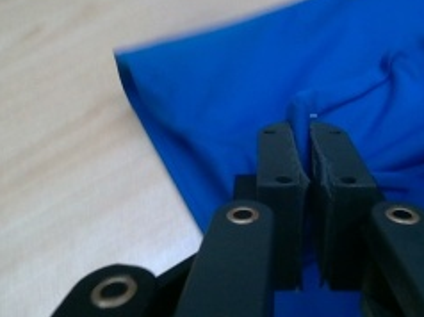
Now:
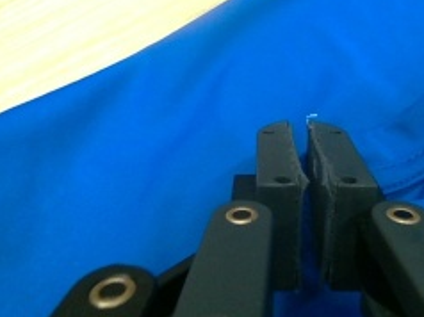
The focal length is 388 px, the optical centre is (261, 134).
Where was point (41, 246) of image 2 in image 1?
[193, 139]
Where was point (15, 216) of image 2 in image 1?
[168, 122]
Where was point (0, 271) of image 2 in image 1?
[167, 155]
